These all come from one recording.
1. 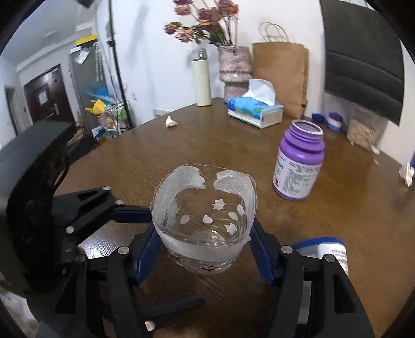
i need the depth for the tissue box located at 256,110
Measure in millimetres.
361mm

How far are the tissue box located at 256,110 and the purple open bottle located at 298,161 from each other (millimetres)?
249mm

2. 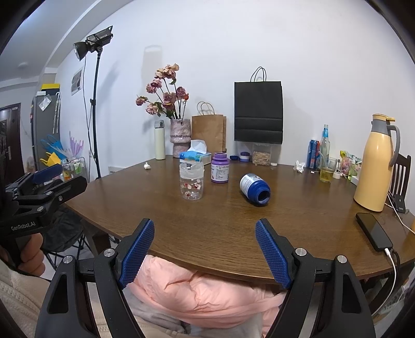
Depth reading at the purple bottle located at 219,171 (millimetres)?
530mm

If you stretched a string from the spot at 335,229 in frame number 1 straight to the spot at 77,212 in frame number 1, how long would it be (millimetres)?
289mm

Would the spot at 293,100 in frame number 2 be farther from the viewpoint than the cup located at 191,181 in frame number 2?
yes

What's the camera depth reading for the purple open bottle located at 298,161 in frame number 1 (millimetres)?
160mm

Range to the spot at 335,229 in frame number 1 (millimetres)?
148mm

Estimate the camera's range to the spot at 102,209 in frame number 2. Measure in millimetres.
350mm

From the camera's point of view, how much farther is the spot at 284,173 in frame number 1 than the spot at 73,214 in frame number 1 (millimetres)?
83mm

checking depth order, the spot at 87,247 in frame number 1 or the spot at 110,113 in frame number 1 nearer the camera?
the spot at 87,247 in frame number 1

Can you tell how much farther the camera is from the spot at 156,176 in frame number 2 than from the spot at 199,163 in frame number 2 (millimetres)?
206mm

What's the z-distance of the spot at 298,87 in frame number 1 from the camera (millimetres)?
386mm

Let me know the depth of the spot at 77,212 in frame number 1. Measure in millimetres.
105mm

